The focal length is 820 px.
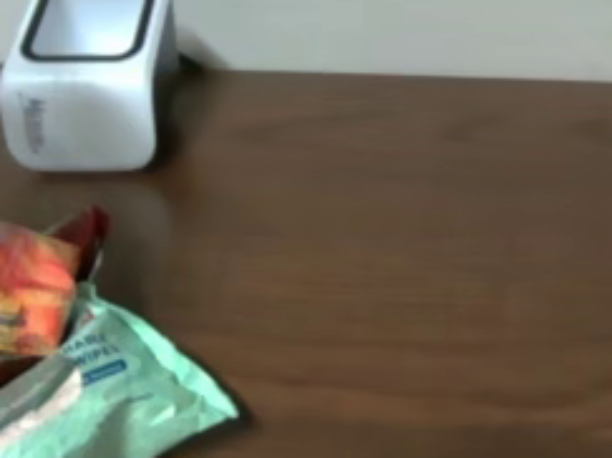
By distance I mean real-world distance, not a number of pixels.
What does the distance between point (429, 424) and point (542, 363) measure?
6.0cm

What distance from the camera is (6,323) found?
280mm

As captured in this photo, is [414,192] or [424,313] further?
[414,192]

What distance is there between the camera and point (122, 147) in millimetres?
481

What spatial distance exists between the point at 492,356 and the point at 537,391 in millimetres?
26

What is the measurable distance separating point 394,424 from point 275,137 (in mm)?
252

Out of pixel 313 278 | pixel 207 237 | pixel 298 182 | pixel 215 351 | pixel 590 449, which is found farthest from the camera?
pixel 298 182

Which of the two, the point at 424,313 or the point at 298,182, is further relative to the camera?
the point at 298,182

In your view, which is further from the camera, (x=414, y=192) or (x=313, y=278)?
(x=414, y=192)

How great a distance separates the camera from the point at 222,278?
15.86 inches

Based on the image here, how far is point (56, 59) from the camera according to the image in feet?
1.56

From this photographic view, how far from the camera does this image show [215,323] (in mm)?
374

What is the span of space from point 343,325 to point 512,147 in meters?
0.20

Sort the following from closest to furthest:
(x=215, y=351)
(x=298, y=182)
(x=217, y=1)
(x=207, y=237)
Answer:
(x=215, y=351)
(x=207, y=237)
(x=298, y=182)
(x=217, y=1)

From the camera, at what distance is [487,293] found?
0.38 metres

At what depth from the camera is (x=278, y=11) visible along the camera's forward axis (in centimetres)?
59.0

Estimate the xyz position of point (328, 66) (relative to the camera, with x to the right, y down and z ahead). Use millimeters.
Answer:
(19, -121, 608)

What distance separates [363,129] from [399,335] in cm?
20.3

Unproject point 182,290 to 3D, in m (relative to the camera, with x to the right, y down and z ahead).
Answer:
(-0.057, 0.029, 0.397)

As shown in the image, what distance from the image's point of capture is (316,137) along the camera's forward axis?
1.710 feet

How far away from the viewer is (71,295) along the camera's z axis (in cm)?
29.8

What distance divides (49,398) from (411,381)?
139 millimetres

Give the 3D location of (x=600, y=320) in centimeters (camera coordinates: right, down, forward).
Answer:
(13.3, 4.1, 35.7)
